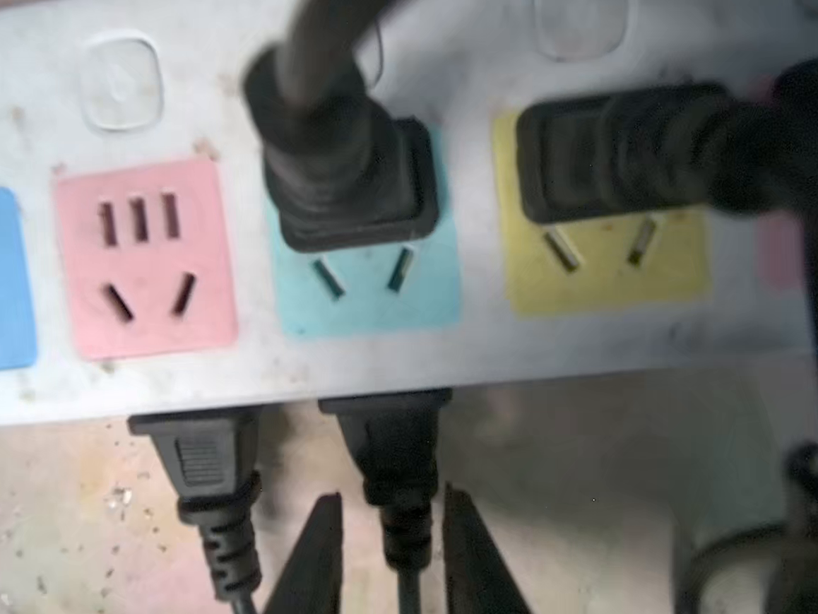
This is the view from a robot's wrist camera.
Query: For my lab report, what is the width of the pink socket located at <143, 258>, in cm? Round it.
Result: 3
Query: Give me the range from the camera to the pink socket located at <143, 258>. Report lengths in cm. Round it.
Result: 9
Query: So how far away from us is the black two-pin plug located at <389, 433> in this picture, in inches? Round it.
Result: 4
